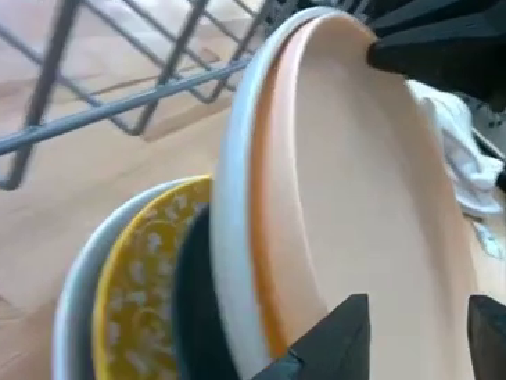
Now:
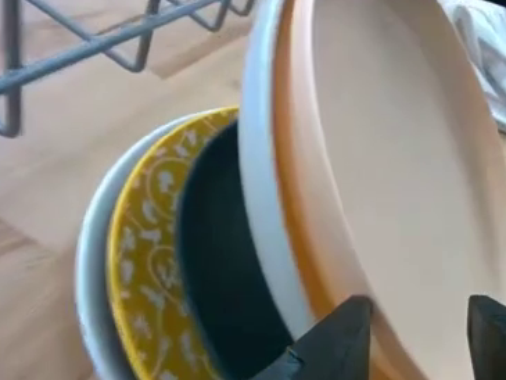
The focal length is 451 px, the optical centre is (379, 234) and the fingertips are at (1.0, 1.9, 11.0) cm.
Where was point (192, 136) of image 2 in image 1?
[182, 200]
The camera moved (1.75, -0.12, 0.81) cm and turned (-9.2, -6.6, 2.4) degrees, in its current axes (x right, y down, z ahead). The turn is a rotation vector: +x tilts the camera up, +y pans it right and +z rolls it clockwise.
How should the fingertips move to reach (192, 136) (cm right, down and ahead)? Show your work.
In image 1: (182, 200)
Lens distortion: small
Corrected for the turn = (182, 200) rotated by (9.2, 6.6, -2.4) degrees = (235, 136)
Shift in x = 235 − 192 = 43 px
Pixels from centre = 235 − 379 = -144 px
Depth = (focal length × move right − pixels from centre × move ahead) ÷ shift = (451 × 1.75 − (-144) × 0.81) ÷ 43 = (789.25 − (-116.64)) ÷ 43 = 905.89 ÷ 43 = 21.1 cm
Right of the camera ≈ -8.9 cm
Down from the camera ≈ -4.6 cm
Offset = (right, down, depth) − fingertips = (-8.9, -4.6, 21.1) − (1.0, 1.9, 11.0) = (-9.9, -6.5, 10.1) cm
Between the fingers? no
